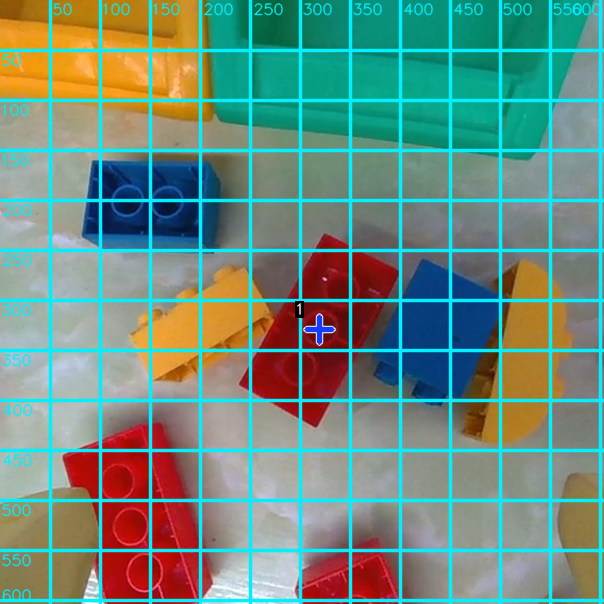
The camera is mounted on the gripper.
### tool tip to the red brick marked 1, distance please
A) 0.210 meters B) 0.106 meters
B

